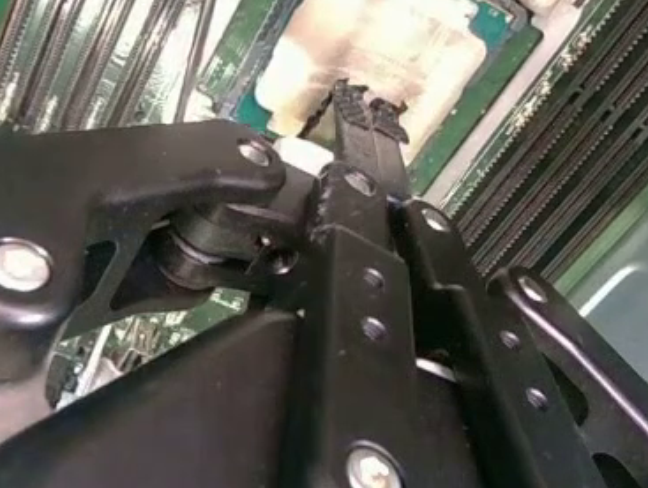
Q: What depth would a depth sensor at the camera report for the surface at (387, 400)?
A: 7.4 cm
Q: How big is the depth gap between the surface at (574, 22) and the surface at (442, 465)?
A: 7.9 cm
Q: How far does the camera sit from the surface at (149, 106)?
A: 16.7 cm
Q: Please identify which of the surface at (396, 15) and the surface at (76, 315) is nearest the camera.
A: the surface at (76, 315)
